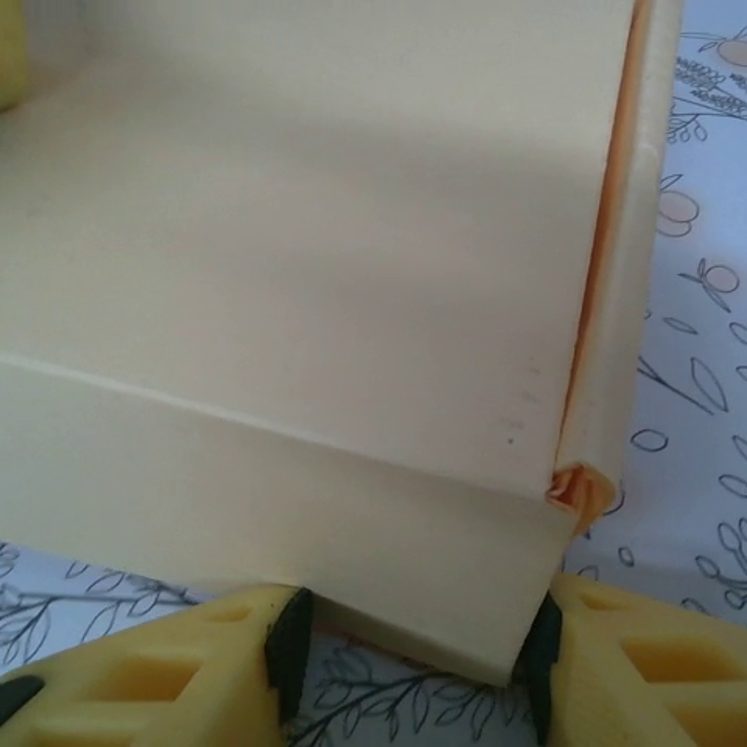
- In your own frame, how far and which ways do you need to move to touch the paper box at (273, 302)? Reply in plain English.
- The fingertips need to go 1.7 centimeters left, 4.8 centimeters up and 0.2 centimeters forward.
